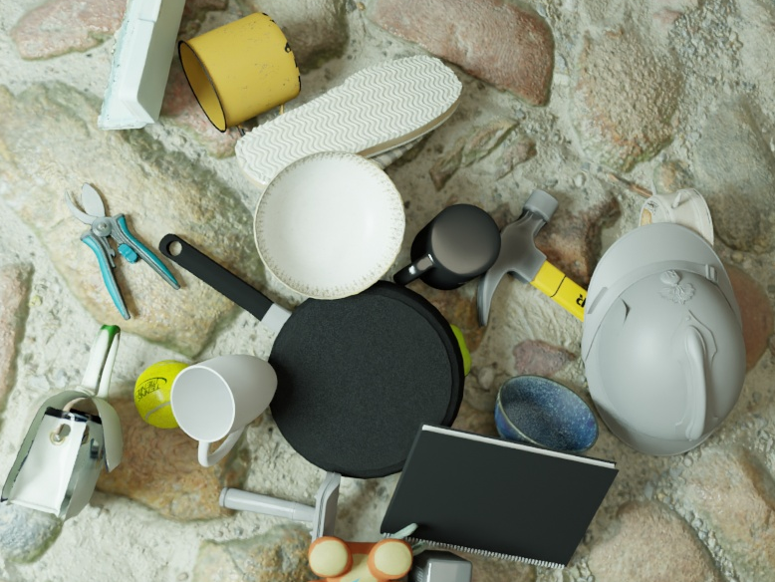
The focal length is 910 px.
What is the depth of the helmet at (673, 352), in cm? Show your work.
Edge pixels: (663, 221), (663, 454)
Actual size ≈ 24.5 cm
Apparent size = 454 - 221 = 233 px
Depth = focal length * actual size / apparent size = 910 * 24.5 / 233 = 95.7 cm
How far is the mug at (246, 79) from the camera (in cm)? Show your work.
Edge pixels: (191, 90), (290, 47)
Actual size ≈ 11.3 cm
Apparent size = sqrt((290 - 191)^2 + (90 - 47)^2) = 108 px
Depth = focal length * actual size / apparent size = 910 * 11.3 / 108 = 95.2 cm
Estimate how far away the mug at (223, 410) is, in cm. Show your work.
Edge pixels: (215, 357), (214, 464)
Actual size ≈ 10.2 cm
Apparent size = sqrt((215 - 214)^2 + (464 - 357)^2) = 107 px
Depth = focal length * actual size / apparent size = 910 * 10.2 / 107 = 86.7 cm
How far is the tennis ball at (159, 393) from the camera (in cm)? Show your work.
Edge pixels: (164, 360), (164, 429)
Actual size ≈ 6.7 cm
Apparent size = 429 - 360 = 69 px
Depth = focal length * actual size / apparent size = 910 * 6.7 / 69 = 88.4 cm
